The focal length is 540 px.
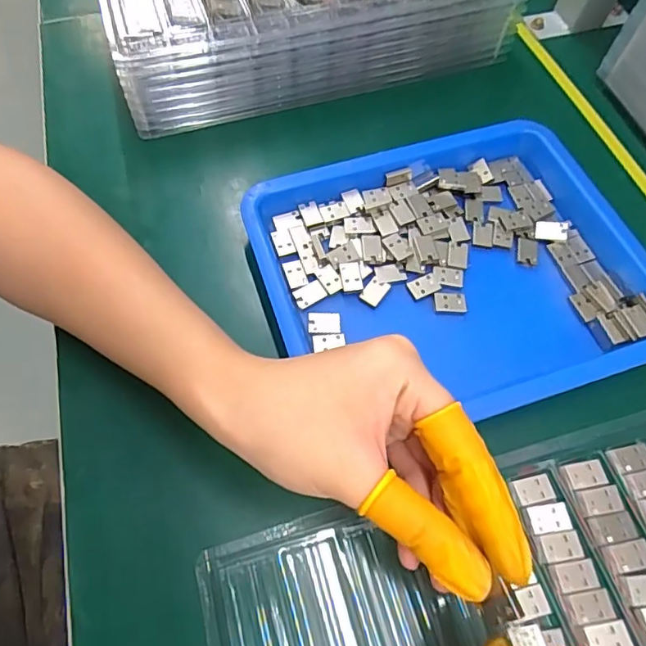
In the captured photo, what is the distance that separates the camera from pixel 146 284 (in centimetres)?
25.4

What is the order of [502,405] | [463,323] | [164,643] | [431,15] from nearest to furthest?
[164,643] < [502,405] < [463,323] < [431,15]

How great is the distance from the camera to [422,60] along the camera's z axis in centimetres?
38.5

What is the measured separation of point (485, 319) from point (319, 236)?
109 millimetres

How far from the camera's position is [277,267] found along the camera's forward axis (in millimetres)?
325

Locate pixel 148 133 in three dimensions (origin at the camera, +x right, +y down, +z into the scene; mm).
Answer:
(-127, -138, 368)

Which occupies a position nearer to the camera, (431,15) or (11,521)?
(431,15)

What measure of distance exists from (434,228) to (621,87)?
0.199 meters

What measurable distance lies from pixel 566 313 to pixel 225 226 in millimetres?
212

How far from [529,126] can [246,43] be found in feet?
0.640

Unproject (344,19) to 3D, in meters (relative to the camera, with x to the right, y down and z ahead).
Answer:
(0.014, -0.202, 0.336)

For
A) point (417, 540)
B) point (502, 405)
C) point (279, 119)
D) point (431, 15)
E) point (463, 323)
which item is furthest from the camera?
point (279, 119)

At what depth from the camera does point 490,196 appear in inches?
13.85

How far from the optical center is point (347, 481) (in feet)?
0.682

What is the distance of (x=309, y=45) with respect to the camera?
34.5cm

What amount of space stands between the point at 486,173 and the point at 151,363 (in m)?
0.248

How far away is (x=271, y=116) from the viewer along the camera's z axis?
1.265ft

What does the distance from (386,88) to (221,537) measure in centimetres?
32.5

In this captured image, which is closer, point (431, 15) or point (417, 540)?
point (417, 540)

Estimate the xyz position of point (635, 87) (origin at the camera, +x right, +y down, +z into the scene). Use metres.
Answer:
(0.226, -0.172, 0.388)

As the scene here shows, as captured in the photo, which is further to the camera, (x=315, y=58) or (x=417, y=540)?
(x=315, y=58)

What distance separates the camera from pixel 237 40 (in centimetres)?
32.0

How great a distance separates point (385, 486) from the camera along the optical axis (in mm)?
204
